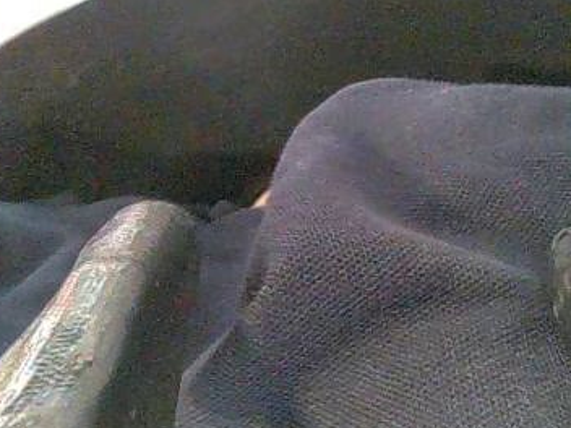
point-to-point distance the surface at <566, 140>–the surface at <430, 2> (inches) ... 5.0
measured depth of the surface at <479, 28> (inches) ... 8.4
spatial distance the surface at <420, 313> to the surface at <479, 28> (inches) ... 5.5
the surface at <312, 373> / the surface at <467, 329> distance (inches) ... 1.0
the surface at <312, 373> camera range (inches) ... 4.1
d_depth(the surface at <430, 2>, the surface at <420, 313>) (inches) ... 4.8
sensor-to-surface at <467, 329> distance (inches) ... 4.0
